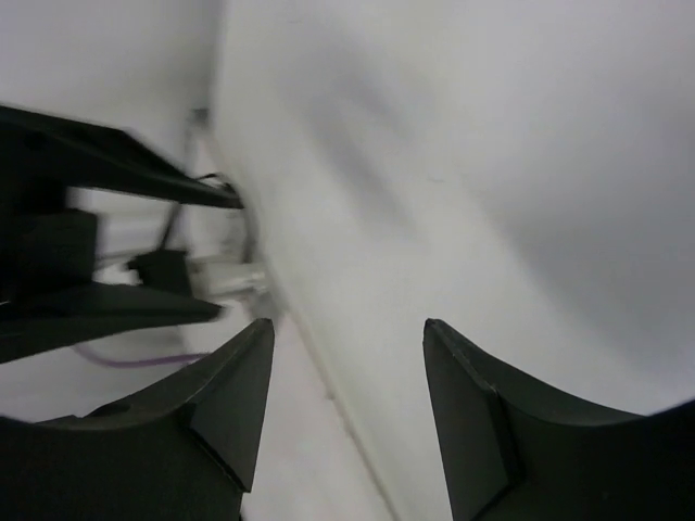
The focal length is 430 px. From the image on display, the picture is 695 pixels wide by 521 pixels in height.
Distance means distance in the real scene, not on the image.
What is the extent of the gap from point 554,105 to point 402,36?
13.5 centimetres

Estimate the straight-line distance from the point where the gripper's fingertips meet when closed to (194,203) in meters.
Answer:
0.101

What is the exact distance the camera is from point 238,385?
0.101 m

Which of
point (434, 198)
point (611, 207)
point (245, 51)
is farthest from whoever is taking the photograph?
point (245, 51)

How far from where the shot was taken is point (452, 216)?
29.6 cm

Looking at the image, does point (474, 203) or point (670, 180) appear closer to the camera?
point (670, 180)

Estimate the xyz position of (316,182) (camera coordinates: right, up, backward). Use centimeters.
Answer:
(-4.0, 8.4, -43.6)

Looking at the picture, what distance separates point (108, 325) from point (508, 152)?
232mm

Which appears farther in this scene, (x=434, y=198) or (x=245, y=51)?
(x=245, y=51)

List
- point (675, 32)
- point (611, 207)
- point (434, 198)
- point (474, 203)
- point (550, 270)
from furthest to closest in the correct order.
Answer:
point (434, 198), point (474, 203), point (550, 270), point (611, 207), point (675, 32)

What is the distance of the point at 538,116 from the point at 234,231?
1.581 ft

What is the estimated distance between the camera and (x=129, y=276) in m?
0.509

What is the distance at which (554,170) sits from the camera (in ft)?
0.758

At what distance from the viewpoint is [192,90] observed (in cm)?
73.4

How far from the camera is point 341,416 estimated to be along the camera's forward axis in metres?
0.469

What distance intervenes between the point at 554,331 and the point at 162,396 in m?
0.225

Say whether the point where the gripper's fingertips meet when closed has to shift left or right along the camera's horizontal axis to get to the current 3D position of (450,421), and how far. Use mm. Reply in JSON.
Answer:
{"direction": "right", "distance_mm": 28}

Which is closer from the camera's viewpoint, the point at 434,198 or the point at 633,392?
the point at 633,392

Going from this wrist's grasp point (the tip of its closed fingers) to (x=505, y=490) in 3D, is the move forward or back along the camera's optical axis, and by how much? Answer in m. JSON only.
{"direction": "back", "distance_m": 0.077}

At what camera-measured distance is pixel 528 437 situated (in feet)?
0.206

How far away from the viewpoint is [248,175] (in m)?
0.576

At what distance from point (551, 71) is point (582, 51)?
1.7cm

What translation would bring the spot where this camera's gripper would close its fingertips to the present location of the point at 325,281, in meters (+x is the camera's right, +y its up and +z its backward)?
(-0.029, 0.005, -0.305)

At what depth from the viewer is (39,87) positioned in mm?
621

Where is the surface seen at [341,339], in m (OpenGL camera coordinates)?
(-0.015, -0.076, -0.445)

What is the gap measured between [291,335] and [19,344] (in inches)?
14.33

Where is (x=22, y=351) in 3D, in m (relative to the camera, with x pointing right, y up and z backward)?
(-0.139, -0.036, -0.176)
